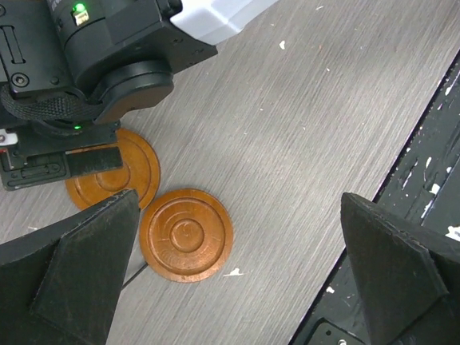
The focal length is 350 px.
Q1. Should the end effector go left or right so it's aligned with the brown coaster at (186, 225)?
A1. left

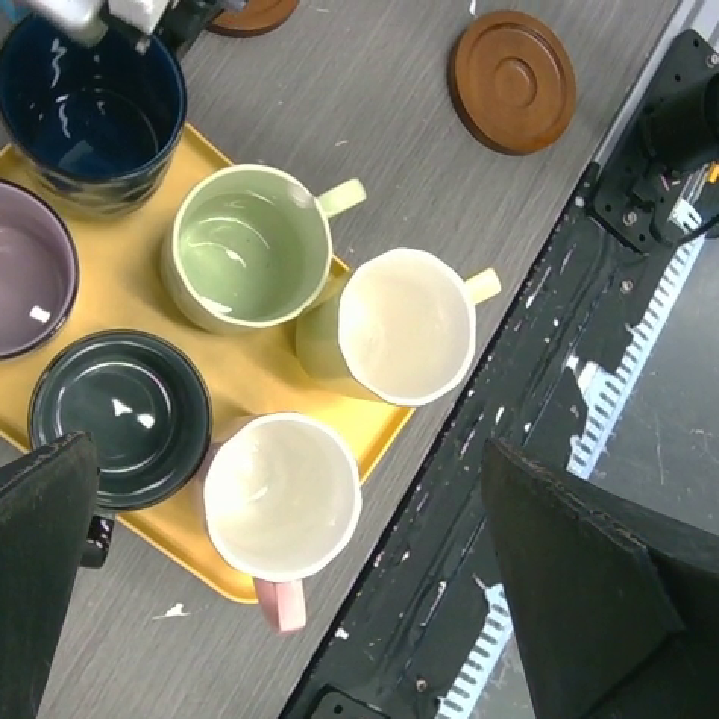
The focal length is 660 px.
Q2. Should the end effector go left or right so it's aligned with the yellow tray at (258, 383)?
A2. left

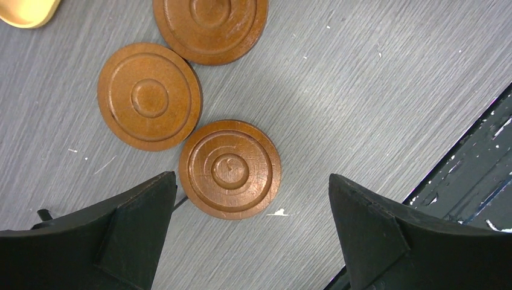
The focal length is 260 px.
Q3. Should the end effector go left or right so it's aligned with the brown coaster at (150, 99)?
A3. left

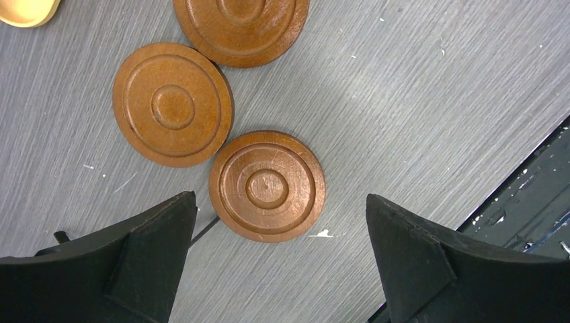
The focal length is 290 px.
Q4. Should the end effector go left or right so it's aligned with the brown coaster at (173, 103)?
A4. left

